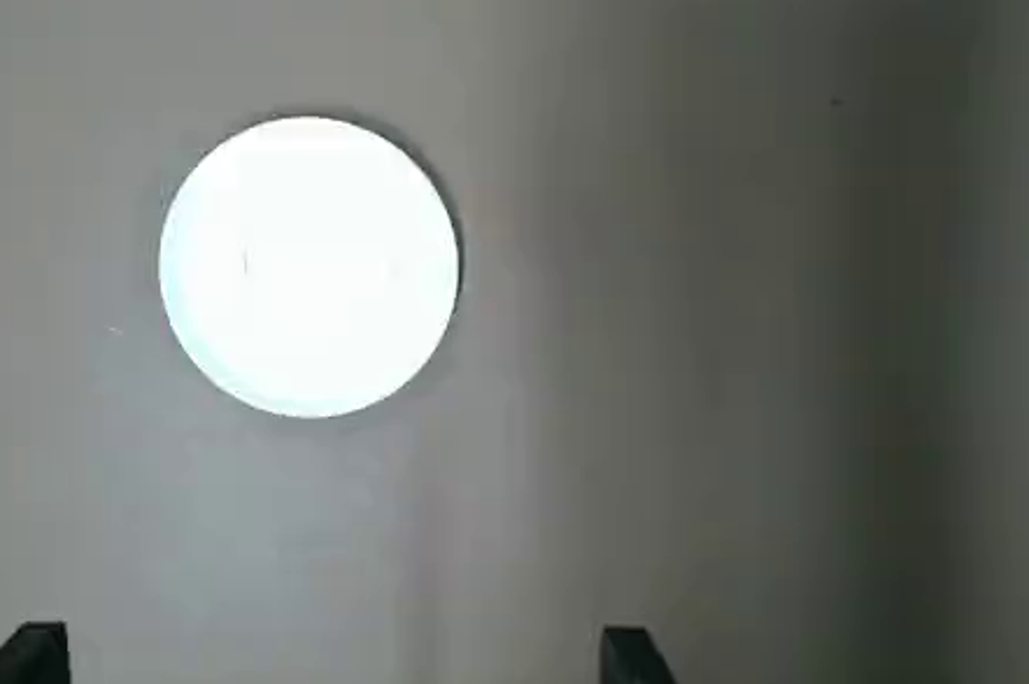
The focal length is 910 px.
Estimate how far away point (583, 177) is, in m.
0.56
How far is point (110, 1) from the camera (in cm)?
55.6
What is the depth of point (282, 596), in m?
0.61
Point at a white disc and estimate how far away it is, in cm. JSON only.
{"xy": [310, 264], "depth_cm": 57.0}
